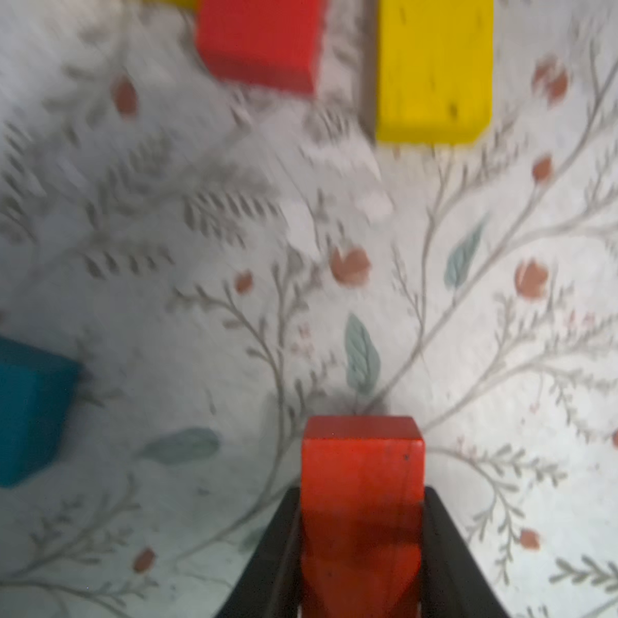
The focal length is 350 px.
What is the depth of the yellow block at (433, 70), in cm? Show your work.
Physical size ≈ 2.9 cm
Opposite edges: (378, 69), (492, 72)
Size in the image = √((492 - 378)² + (72 - 69)²) = 114 px
Distance from the camera = focal length × physical size / size in the image = 350 × 2.9 / 114 = 8.9 cm
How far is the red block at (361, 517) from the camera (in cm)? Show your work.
Physical size ≈ 2.7 cm
Opposite edges: (302, 517), (422, 517)
Size in the image = 422 - 302 = 120 px
Distance from the camera = focal length × physical size / size in the image = 350 × 2.7 / 120 = 7.9 cm
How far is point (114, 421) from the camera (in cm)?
10.3
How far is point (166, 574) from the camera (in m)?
0.11
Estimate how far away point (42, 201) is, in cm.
10.0
